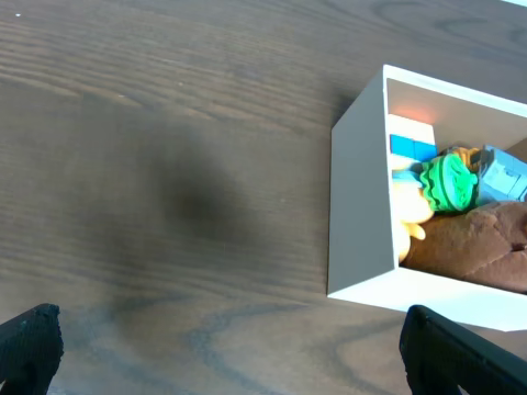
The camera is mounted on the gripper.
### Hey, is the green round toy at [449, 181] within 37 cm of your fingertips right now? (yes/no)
yes

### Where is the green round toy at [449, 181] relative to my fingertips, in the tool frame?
right 19.3 cm, down 4.9 cm, forward 21.0 cm

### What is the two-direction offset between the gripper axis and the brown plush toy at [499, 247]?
right 20.1 cm, down 7.4 cm

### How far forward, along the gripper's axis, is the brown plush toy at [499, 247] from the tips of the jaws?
~14.7 cm

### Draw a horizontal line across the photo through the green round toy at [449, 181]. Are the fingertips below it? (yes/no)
yes

